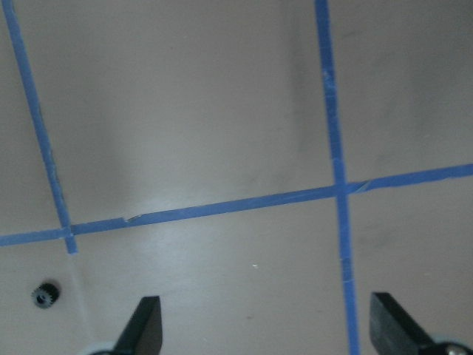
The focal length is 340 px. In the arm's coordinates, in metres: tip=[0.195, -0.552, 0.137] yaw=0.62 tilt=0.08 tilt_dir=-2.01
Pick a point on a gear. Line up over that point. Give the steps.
Gear: pixel (45, 295)
Where the gripper would land: (262, 219)
Gap right in the picture ≈ -0.205 m
Gap up in the picture ≈ -0.071 m
Picture right, in the arm's axes = (cos(yaw), sin(yaw)) = (cos(0.62), sin(0.62)) = (0.814, 0.581)
Picture up, in the arm's axes = (-sin(yaw), cos(yaw)) = (-0.581, 0.814)
Move = gap right * picture right + gap up * picture up = -0.205 * (0.814, 0.581) + (-0.071) * (-0.581, 0.814) = (-0.126, -0.177) m
Goal = tip + move = (0.195, -0.552) + (-0.126, -0.177) = (0.069, -0.729) m
Length of the move = sqrt((-0.126)^2 + (-0.177)^2) = 0.217 m
Lined up to begin with (within 0.02 m)? 0.217 >= 0.02, so no
